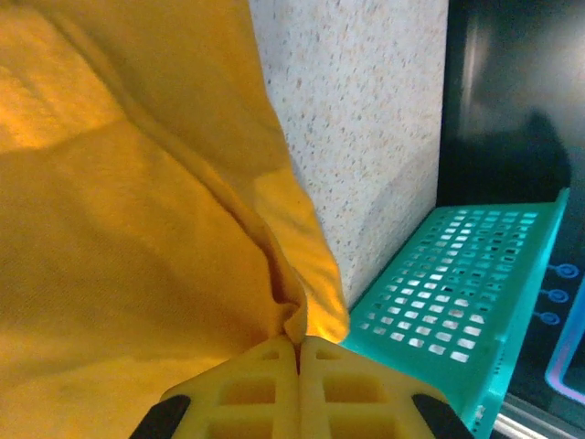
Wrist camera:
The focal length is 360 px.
(1) Is point x=10, y=246 more than 5 centimetres from where the picture was taken? Return a boolean.
Solution: true
(2) Point x=530, y=369 closer than 30 centimetres to the lens? Return a boolean.
Solution: false
(3) How far into the scene is point x=193, y=37, counting from the camera? Tell me briefly.
Solution: I'd estimate 11.6 centimetres.
